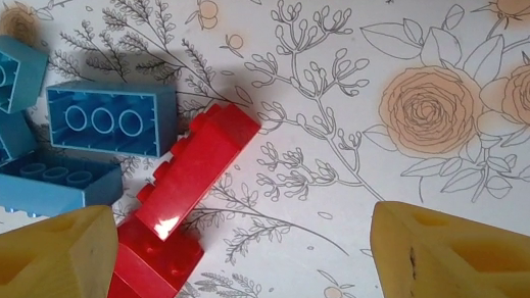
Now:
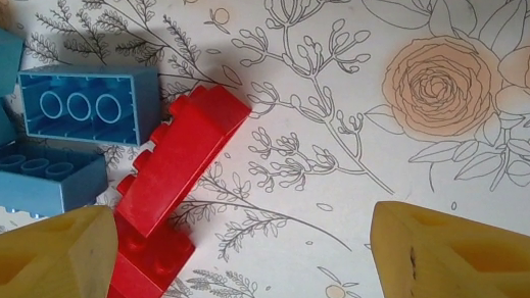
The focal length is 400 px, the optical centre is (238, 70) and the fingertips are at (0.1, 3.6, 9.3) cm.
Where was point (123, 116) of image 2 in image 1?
[144, 130]
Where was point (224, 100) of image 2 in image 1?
[238, 118]
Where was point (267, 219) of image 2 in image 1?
[272, 226]
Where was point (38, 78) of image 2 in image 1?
[64, 93]
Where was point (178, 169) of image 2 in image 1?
[196, 179]
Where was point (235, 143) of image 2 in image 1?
[244, 156]
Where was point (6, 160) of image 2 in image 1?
[28, 168]
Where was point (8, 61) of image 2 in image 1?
[33, 76]
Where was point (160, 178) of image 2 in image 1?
[179, 187]
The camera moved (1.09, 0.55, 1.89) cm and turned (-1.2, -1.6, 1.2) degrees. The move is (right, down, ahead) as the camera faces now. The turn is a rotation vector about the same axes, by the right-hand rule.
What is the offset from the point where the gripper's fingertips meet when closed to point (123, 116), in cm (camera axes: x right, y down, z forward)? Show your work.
In image 1: (144, 130)
Lens distortion: small
Corrected for the turn = (144, 130) rotated by (1.2, 1.6, -1.2) degrees = (157, 123)
Shift in x = 157 - 123 = 34 px
Pixels from centre = 157 - 238 = -81 px
Depth = (focal length * move right - pixels from centre * move ahead) / shift = (400 * 1.09 - (-81) * 1.89) / 34 = (436 - (-153.09)) / 34 = 589.09 / 34 = 17.3 cm
Right of the camera = (x - centre x) * depth / focal length = (123 - 238) * 17.3 / 400 = -5.0 cm
Down from the camera = (y - centre y) * depth / focal length = (116 - 70) * 17.3 / 400 = 2.0 cm
Offset = (right, down, depth) - fingertips = (-5.0, 2.0, 17.3) - (0.1, 3.6, 9.3) = (-5.1, -1.6, 8.0) cm
Would closing now pinch that exact spot? no
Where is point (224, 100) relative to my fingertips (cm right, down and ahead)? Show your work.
In image 1: (238, 118)
Lens distortion: small
Corrected for the turn = (238, 118) rotated by (1.2, 1.6, -1.2) degrees = (250, 109)
Shift in x = 250 - 224 = 26 px
Pixels from centre = 250 - 238 = 12 px
Depth = (focal length * move right - pixels from centre * move ahead) / shift = (400 * 1.09 - 12 * 1.89) / 26 = (436 - 22.68) / 26 = 413.32 / 26 = 15.9 cm
Right of the camera = (x - centre x) * depth / focal length = (224 - 238) * 15.9 / 400 = -0.6 cm
Down from the camera = (y - centre y) * depth / focal length = (100 - 70) * 15.9 / 400 = 1.2 cm
Offset = (right, down, depth) - fingertips = (-0.6, 1.2, 15.9) - (0.1, 3.6, 9.3) = (-0.7, -2.4, 6.6) cm
Would closing now pinch that exact spot? no
